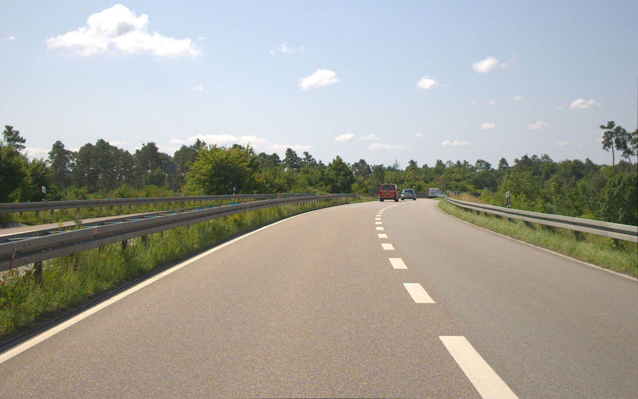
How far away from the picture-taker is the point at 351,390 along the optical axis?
845cm

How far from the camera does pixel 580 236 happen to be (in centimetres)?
2764

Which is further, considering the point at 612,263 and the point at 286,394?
the point at 612,263

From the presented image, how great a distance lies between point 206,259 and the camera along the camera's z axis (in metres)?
22.4

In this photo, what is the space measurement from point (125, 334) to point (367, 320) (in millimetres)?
2793

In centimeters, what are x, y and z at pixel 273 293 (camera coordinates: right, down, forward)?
(-59, 134, 1563)

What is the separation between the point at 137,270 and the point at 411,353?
802 cm

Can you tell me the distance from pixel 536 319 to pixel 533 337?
1.76 m

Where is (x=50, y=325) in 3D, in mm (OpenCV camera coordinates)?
(-2819, 1359, 12025)

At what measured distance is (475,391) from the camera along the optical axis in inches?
332

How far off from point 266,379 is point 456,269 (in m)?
11.9

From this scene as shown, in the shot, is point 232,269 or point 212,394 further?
point 232,269

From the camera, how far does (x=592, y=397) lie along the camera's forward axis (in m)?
8.34

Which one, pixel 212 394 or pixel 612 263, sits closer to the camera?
pixel 212 394

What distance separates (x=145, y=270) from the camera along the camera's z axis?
59.0ft

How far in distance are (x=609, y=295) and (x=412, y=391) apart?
8.49 meters

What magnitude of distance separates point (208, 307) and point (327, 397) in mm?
5830

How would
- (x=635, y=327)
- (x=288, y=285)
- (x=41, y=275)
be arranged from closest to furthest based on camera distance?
1. (x=635, y=327)
2. (x=41, y=275)
3. (x=288, y=285)

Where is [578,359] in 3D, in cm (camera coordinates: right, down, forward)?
(230, 144, 1004)

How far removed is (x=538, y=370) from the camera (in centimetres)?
953

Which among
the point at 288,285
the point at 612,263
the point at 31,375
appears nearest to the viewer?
the point at 31,375

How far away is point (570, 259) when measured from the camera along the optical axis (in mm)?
23757

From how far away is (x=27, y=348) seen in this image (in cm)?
1031
